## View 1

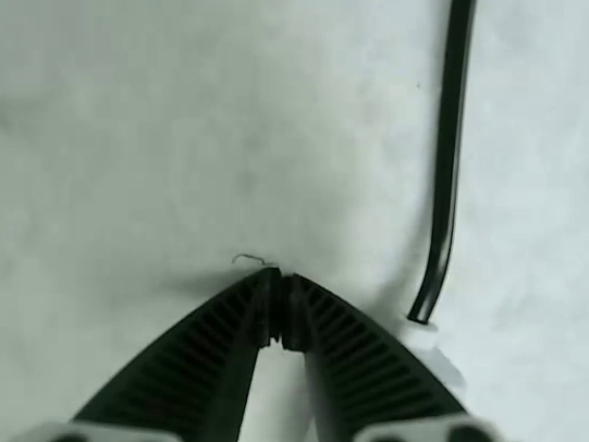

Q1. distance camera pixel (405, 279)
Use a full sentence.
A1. The distance between the lens and pixel (405, 279) is 15 centimetres.

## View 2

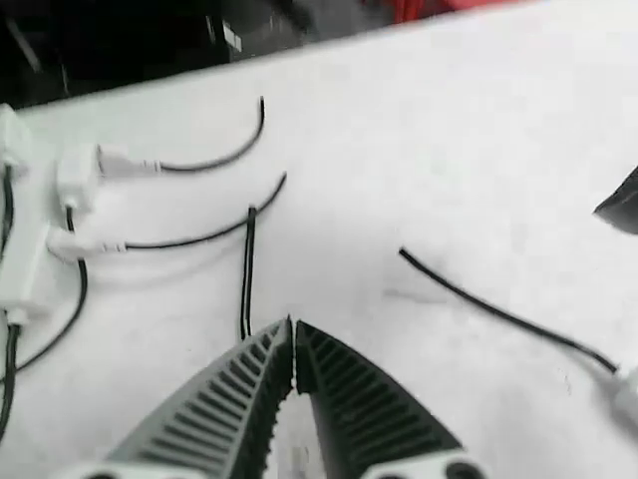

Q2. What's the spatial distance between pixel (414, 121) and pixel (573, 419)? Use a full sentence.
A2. Measured point to point, pixel (414, 121) and pixel (573, 419) are 22 centimetres apart.

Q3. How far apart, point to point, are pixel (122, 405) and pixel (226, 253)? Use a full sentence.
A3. The distance from pixel (122, 405) to pixel (226, 253) is 10 centimetres.

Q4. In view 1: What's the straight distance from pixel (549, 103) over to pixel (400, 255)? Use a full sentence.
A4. In the real scene, pixel (549, 103) and pixel (400, 255) are separated by 6 centimetres, point to point.

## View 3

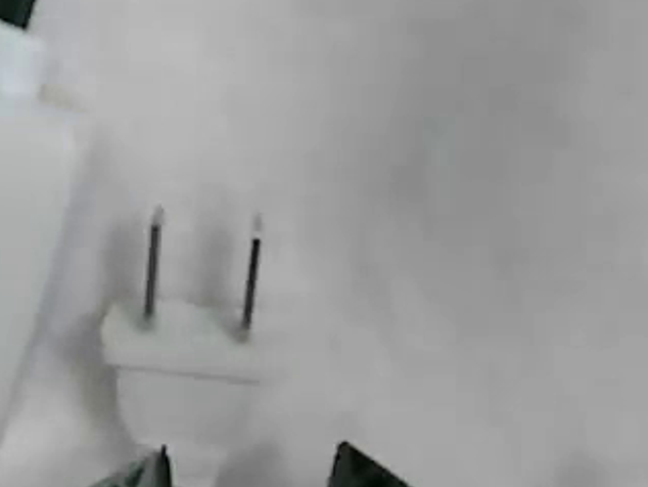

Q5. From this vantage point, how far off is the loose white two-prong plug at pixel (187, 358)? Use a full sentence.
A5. Looking through the camera, the loose white two-prong plug at pixel (187, 358) is about 13 centimetres away.

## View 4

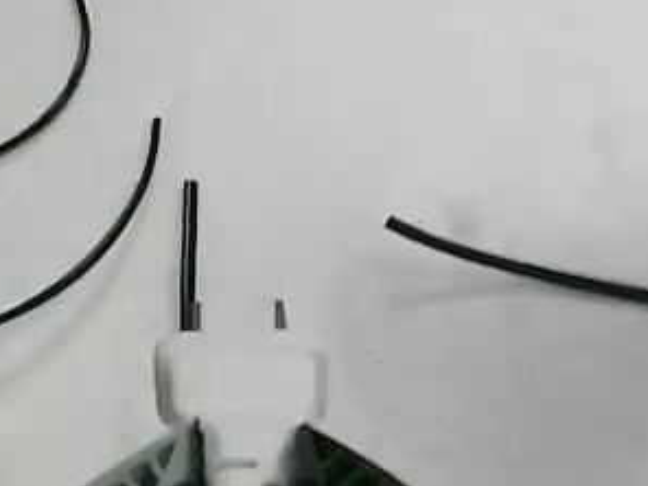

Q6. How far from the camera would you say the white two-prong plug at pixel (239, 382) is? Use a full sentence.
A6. The z-distance from the camera to the white two-prong plug at pixel (239, 382) is 13 centimetres.

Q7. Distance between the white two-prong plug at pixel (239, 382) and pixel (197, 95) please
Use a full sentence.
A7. A string stretched from the white two-prong plug at pixel (239, 382) to pixel (197, 95) would measure 22 centimetres.

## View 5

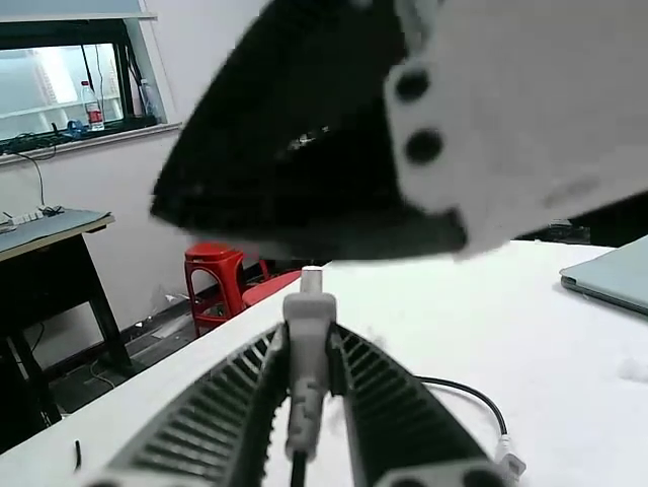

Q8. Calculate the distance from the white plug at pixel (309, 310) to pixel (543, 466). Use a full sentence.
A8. From the white plug at pixel (309, 310) to pixel (543, 466) it is 26 centimetres.

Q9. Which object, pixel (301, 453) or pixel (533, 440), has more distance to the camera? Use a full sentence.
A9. Of pixel (301, 453) and pixel (533, 440), the camera is farther from pixel (533, 440).

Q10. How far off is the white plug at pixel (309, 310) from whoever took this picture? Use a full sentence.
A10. The depth of the white plug at pixel (309, 310) is 13 centimetres.

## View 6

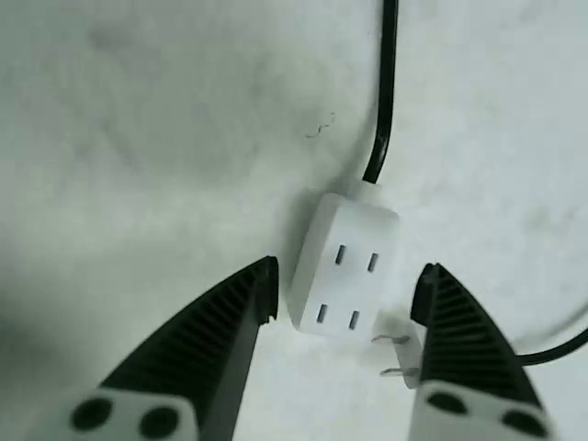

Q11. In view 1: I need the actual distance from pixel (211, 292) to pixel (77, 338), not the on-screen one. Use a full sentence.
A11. The segment joining pixel (211, 292) and pixel (77, 338) has a length of 4 centimetres.

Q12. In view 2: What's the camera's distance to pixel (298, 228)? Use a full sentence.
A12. In camera coordinates, pixel (298, 228) has a depth of 30 centimetres.

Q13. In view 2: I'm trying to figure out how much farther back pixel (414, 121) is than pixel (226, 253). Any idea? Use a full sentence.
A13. From the camera, pixel (414, 121) is more distant than pixel (226, 253) by 6 centimetres.

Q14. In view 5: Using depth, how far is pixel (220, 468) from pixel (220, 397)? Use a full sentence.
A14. The 3D distance between pixel (220, 468) and pixel (220, 397) comes to 2 centimetres.

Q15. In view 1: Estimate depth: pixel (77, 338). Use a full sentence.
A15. In camera coordinates, pixel (77, 338) has a depth of 14 centimetres.

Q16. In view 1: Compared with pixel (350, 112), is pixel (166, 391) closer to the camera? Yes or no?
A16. Yes.

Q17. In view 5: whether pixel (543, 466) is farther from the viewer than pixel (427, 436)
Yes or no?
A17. Yes.

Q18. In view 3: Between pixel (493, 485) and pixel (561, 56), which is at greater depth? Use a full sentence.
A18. From the camera's viewpoint, the farther of pixel (493, 485) and pixel (561, 56) is pixel (493, 485).

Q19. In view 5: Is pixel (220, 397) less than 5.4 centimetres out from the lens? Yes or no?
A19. No.

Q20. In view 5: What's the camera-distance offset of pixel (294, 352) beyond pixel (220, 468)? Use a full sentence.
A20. The depth offset of pixel (294, 352) relative to pixel (220, 468) is 4 centimetres.

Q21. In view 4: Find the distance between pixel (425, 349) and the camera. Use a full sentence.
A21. The z-distance from the camera to pixel (425, 349) is 31 centimetres.

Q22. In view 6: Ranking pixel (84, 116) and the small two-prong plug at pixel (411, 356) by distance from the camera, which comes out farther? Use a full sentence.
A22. Ranking pixel (84, 116) and the small two-prong plug at pixel (411, 356) by depth, the farther comes out as the small two-prong plug at pixel (411, 356).

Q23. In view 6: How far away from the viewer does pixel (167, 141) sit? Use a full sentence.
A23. The estimated depth of pixel (167, 141) from the camera is 17 centimetres.

